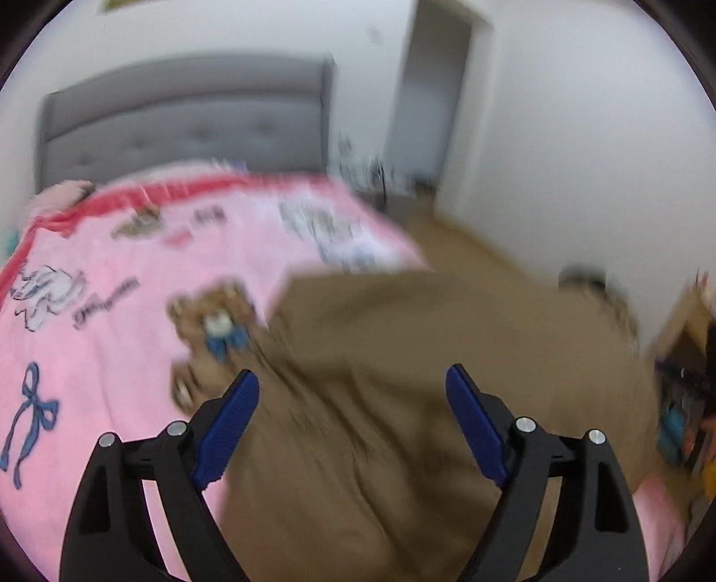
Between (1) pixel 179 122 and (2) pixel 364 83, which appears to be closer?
(1) pixel 179 122

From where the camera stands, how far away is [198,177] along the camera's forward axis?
79.7cm

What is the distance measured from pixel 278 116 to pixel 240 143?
22.4 centimetres

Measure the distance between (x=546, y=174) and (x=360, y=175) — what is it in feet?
4.398

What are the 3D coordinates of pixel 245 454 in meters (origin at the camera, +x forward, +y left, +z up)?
(0.206, 0.098, -0.136)

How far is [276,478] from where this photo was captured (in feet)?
0.641

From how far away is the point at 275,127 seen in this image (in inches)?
42.18

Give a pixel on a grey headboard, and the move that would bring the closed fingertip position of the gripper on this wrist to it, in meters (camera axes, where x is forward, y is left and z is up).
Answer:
(188,130), offset (0.744, 0.729, 0.792)

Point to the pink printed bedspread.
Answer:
(103, 314)

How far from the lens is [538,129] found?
1363 millimetres

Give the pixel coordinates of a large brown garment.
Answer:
(430, 367)

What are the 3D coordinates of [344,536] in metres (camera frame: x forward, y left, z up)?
(0.163, 0.008, -0.189)

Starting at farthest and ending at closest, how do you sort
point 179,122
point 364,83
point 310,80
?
1. point 364,83
2. point 310,80
3. point 179,122

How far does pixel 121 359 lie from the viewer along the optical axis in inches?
9.78

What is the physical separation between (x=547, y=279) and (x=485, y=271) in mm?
504

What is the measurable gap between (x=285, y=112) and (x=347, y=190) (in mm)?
571

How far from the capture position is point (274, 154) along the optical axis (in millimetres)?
1118

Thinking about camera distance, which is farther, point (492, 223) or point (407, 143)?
point (407, 143)

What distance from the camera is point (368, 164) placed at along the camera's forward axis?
5.307 ft

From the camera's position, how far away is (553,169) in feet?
4.524
